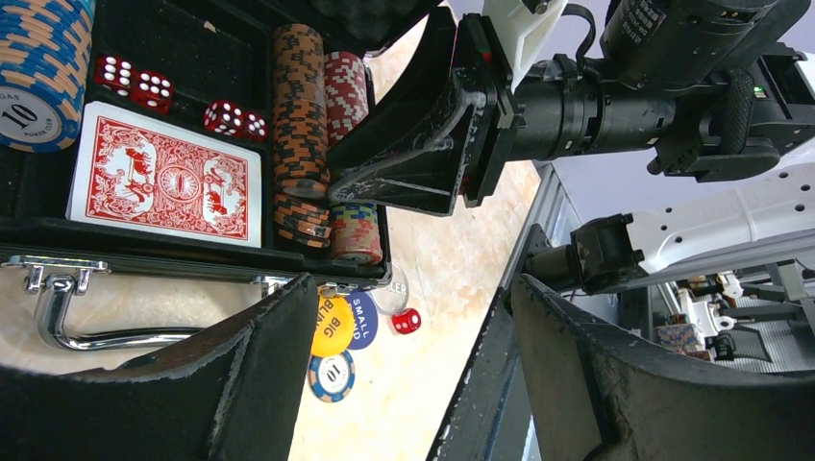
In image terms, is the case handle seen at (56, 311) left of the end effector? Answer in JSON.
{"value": true}
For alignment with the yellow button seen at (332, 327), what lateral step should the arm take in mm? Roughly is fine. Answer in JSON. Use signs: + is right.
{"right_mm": -59}
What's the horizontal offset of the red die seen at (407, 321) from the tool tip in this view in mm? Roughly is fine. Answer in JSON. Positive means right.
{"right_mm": -6}
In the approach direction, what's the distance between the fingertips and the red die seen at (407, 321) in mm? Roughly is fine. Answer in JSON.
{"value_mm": 86}
